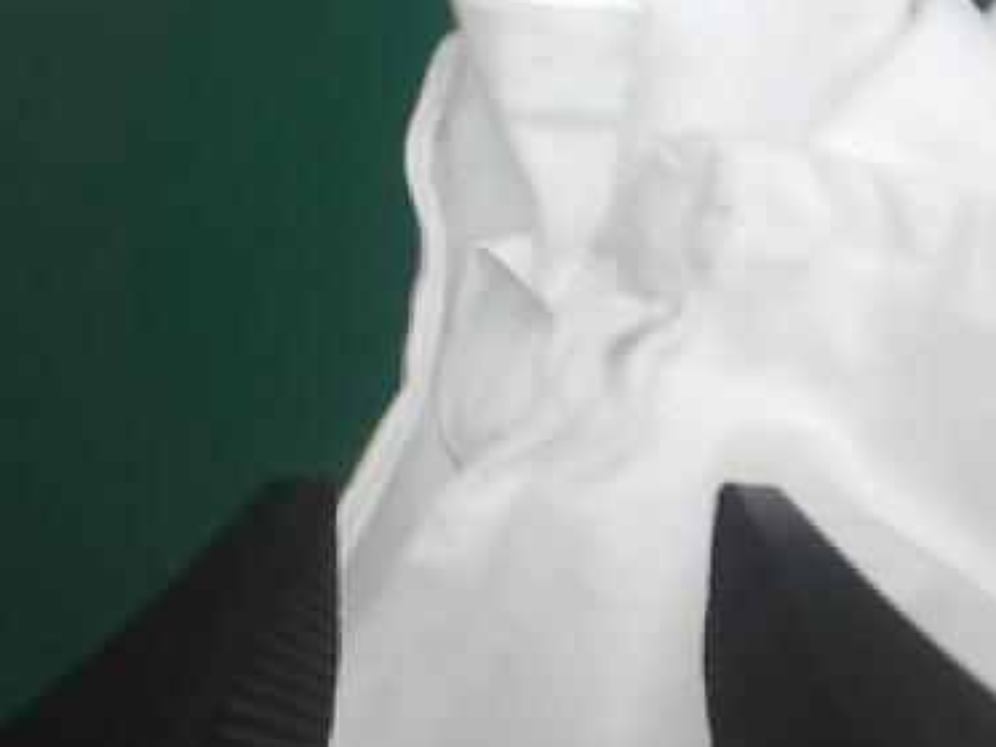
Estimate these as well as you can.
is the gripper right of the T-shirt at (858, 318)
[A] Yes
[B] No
[B]
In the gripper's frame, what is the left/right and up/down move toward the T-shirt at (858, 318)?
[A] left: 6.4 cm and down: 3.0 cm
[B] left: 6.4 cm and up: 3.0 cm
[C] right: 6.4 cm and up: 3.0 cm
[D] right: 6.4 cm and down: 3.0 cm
[D]
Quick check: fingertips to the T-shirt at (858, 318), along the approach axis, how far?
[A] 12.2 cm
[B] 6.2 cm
[A]
